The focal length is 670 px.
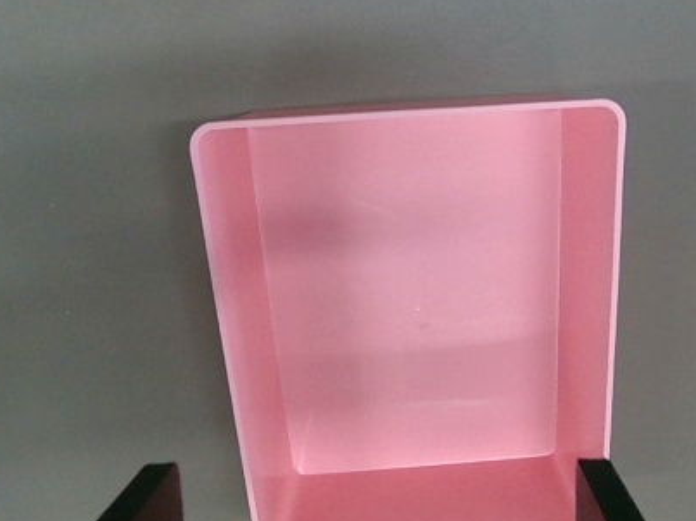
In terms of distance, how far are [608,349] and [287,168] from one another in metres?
0.247

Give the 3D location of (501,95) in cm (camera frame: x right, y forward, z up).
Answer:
(10.5, 44.4, 11.3)

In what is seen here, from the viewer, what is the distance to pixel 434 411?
54.1 cm

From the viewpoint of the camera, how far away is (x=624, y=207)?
0.469 metres

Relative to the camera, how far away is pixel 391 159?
46.6 centimetres

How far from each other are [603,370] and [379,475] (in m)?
0.222

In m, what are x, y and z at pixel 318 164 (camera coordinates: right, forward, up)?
(-0.020, 0.472, 0.067)

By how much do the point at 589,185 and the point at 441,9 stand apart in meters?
0.150

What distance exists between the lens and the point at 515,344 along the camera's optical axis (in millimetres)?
514

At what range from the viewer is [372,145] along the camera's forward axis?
464mm

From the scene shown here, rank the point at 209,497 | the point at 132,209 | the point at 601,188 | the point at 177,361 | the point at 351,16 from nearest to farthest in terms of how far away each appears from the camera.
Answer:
1. the point at 601,188
2. the point at 351,16
3. the point at 132,209
4. the point at 177,361
5. the point at 209,497

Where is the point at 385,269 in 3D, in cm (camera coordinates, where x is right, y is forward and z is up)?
(2.9, 49.8, -0.7)

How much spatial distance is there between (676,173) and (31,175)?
1.492 ft

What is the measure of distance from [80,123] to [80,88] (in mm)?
23

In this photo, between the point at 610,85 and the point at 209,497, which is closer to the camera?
the point at 610,85

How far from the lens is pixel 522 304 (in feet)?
1.646

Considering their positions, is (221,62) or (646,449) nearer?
(221,62)

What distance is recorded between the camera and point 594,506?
0.129 m

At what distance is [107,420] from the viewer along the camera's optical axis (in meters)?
0.555

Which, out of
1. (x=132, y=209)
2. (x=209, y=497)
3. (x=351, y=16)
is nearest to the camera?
(x=351, y=16)

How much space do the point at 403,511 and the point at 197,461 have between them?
172 mm

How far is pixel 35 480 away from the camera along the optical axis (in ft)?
1.900
